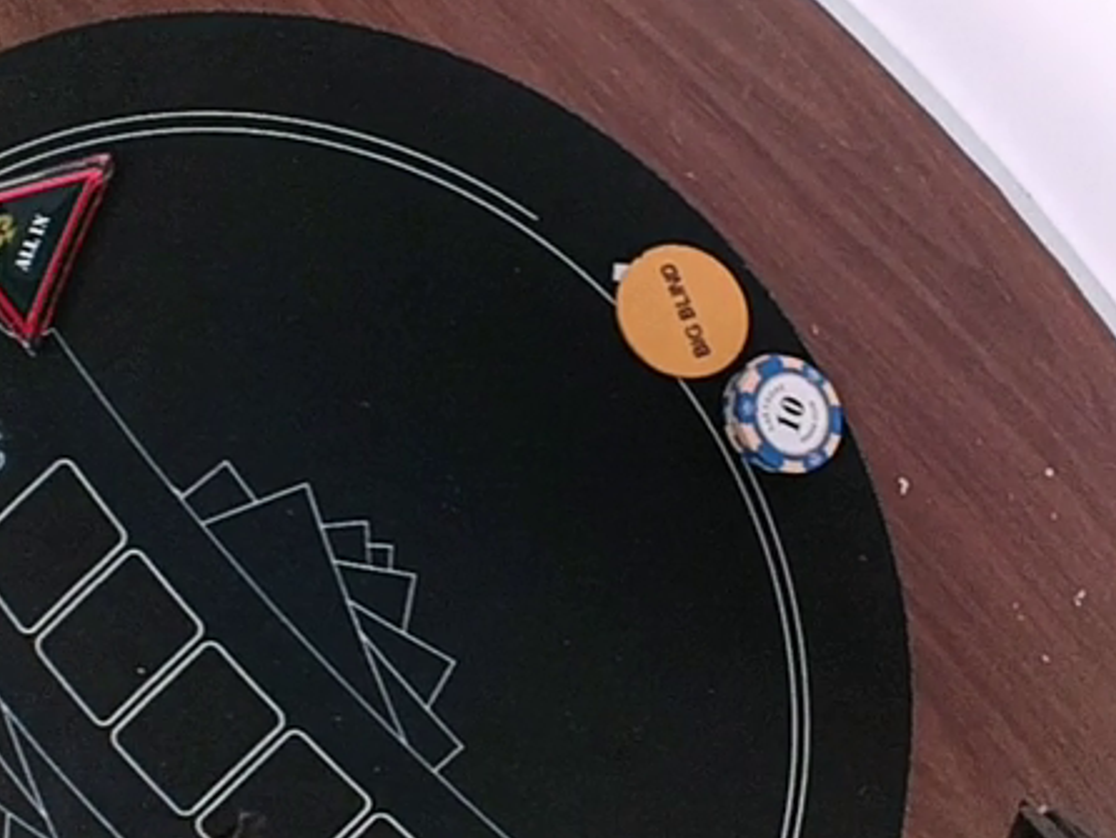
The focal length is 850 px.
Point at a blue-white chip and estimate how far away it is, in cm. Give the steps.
Location: (781, 406)
Opposite edges: (783, 356), (783, 471)
Apparent size = 471 - 356 = 115 px
Real size ≈ 4.0 cm
Distance = focal length · real size / apparent size = 850 · 4.0 / 115 = 29.6 cm
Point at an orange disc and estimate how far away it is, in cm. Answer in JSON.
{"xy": [681, 301], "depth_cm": 29.4}
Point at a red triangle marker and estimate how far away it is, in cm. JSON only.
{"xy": [13, 233], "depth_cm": 21.5}
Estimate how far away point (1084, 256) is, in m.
0.40
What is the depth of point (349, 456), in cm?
24.7
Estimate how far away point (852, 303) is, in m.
0.33
